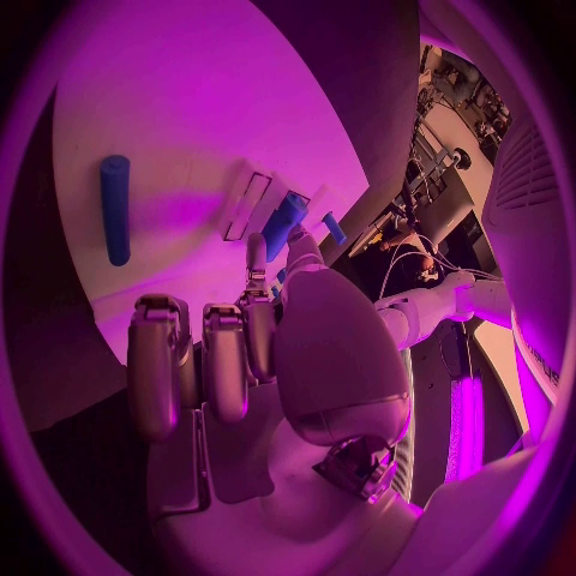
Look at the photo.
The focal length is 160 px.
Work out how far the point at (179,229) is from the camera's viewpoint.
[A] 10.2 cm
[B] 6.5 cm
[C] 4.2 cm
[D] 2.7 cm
[A] 10.2 cm
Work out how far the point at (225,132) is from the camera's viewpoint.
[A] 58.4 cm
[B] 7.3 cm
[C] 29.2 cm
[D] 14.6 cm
[B] 7.3 cm
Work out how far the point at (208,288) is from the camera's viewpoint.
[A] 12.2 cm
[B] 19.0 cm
[B] 19.0 cm
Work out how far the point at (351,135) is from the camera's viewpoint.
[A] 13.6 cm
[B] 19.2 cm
[A] 13.6 cm
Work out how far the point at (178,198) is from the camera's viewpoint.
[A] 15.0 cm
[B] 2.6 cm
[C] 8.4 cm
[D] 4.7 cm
[C] 8.4 cm
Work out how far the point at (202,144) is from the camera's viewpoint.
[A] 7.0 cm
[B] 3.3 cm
[A] 7.0 cm
